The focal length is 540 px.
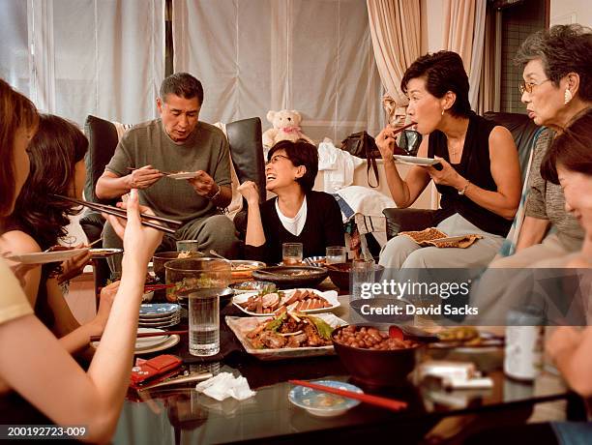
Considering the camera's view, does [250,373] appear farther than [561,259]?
Yes

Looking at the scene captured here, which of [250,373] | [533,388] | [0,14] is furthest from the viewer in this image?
[0,14]

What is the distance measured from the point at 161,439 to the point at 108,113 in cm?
316

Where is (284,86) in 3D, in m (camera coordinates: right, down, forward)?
(-0.08, -0.94, 3.75)

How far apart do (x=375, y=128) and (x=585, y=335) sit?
11.7 feet

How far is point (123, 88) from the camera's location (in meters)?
3.44

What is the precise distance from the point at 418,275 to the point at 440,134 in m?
0.98

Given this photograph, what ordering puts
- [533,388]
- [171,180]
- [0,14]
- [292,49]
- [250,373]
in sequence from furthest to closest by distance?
[292,49], [0,14], [171,180], [250,373], [533,388]

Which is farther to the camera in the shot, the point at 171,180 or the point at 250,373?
the point at 171,180

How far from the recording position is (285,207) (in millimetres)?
1885

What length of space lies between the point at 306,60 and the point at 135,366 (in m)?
3.33

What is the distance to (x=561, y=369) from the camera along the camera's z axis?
48 centimetres

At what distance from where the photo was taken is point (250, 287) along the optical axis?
4.16 ft

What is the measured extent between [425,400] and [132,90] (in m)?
3.32

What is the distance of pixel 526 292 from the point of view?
562 millimetres

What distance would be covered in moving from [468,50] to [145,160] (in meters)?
2.38

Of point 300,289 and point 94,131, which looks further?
point 94,131

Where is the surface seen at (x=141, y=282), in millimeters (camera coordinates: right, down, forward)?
(-166, 65, 583)

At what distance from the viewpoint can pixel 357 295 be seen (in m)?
0.86

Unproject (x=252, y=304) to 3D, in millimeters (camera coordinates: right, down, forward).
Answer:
(-82, 156, 1037)

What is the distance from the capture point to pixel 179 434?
58cm

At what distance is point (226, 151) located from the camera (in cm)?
242

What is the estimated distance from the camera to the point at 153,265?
1.32m
